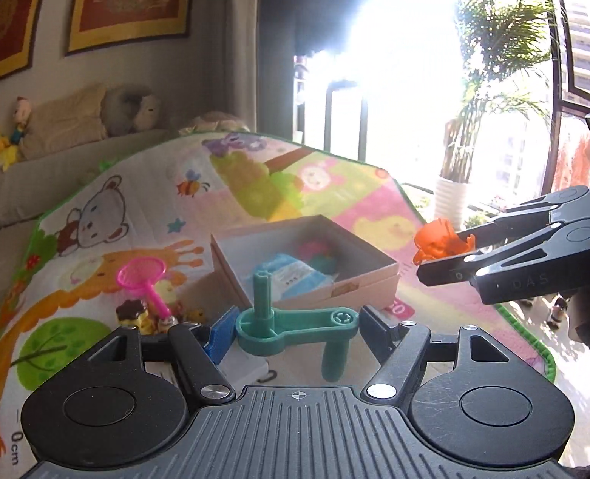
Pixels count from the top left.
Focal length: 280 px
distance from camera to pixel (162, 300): 31.9 cm
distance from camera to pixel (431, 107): 183.4 cm
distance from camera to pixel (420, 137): 207.3 cm
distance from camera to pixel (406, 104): 215.1 cm
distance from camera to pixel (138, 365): 6.5 cm
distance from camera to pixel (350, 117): 298.9 cm
